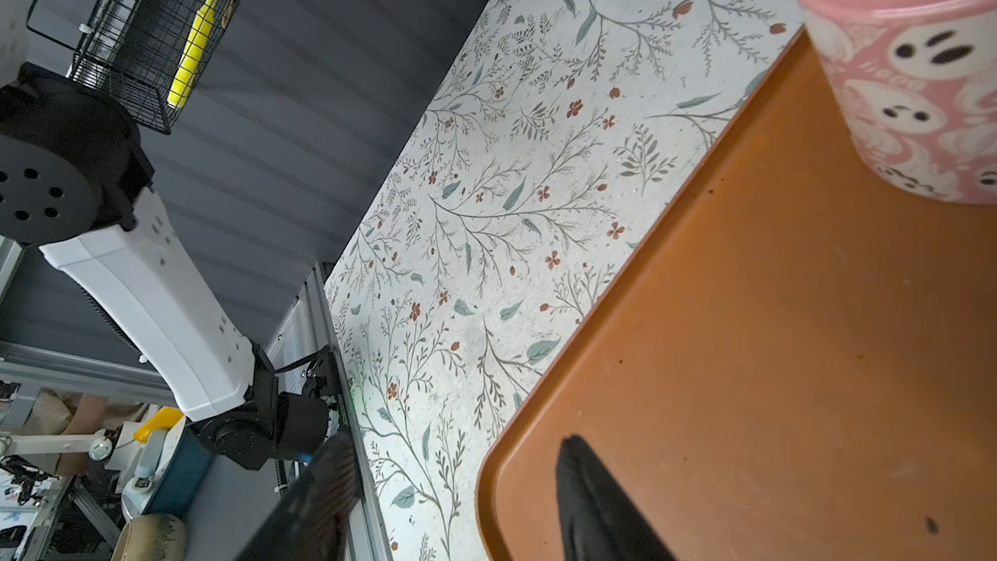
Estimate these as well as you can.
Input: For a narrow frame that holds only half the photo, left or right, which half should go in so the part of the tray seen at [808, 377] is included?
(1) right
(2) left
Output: 1
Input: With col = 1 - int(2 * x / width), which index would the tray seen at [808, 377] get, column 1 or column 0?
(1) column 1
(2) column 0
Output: 2
